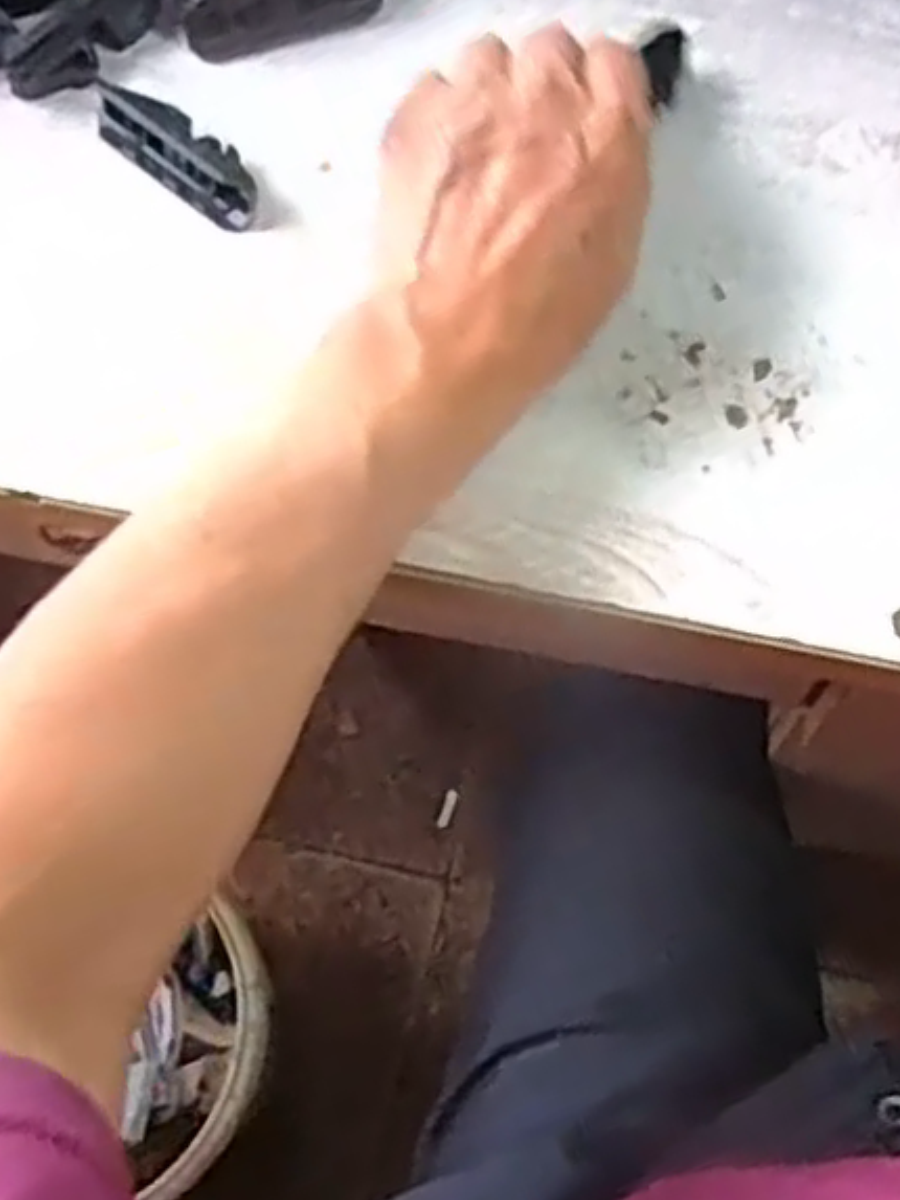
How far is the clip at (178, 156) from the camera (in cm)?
45.9
